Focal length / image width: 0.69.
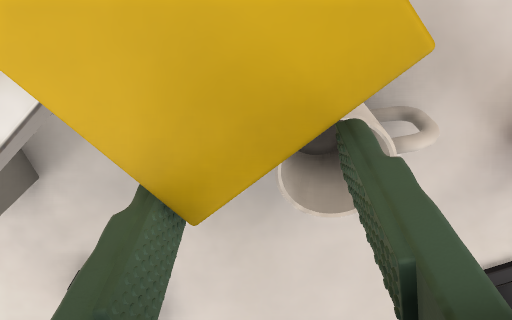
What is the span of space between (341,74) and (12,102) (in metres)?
0.10

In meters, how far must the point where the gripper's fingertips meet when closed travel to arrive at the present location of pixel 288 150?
0.04

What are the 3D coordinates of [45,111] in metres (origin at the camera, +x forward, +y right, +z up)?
(0.124, -0.074, 0.017)

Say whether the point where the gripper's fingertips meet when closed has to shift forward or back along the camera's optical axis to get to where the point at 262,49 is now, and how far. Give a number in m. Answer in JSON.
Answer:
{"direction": "back", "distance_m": 0.057}

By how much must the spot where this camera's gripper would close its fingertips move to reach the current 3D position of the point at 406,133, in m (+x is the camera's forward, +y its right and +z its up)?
(0.156, 0.127, 0.021)

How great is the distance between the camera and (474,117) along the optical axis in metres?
0.29

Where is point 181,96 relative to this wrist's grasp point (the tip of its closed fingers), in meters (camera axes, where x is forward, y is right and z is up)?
(-0.050, -0.021, 0.015)

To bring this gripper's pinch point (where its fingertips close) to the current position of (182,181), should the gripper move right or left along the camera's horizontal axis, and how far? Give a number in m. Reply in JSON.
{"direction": "left", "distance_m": 0.024}

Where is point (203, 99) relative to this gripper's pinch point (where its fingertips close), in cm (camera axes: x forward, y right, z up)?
(-5.0, -1.5, 1.5)

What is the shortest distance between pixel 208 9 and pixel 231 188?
0.170 feet

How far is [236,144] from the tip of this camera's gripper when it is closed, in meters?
0.04

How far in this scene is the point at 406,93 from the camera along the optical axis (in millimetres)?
285

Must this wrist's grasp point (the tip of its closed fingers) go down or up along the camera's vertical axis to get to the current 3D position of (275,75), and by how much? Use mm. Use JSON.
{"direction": "up", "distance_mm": 20}

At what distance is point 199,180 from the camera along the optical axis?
0.359ft

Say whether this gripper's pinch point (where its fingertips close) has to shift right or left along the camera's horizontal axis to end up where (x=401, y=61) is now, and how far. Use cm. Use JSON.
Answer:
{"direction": "right", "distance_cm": 3.6}

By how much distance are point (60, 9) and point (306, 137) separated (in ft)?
0.23

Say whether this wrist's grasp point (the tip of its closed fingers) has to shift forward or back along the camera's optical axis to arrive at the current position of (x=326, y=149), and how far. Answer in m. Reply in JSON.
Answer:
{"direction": "forward", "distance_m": 0.158}

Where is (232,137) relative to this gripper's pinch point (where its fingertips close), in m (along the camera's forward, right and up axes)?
(-0.044, -0.008, 0.005)

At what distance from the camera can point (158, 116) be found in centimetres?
9.9

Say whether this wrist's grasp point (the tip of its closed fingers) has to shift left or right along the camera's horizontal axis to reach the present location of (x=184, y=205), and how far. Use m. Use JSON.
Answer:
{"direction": "left", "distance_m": 0.024}
